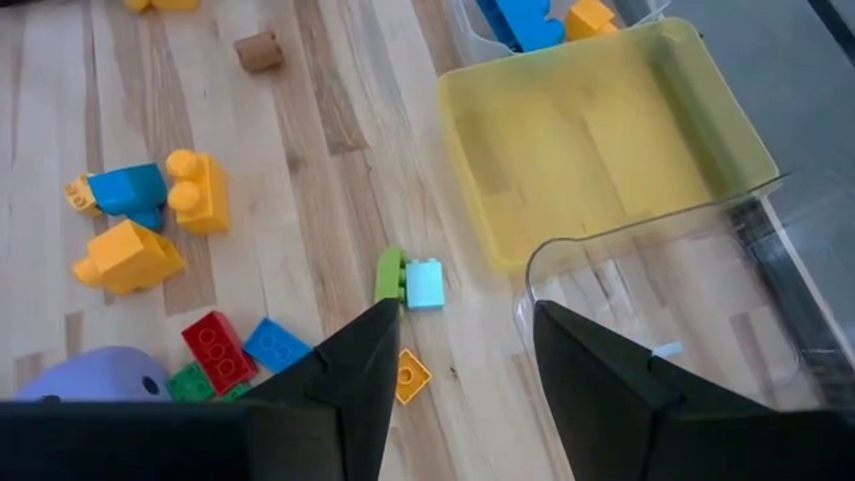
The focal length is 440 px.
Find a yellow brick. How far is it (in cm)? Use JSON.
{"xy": [197, 193], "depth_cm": 37.1}
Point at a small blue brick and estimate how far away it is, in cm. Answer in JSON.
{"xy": [274, 346], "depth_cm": 36.9}
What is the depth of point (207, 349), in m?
0.360
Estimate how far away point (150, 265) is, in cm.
36.7
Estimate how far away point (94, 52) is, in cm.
47.6
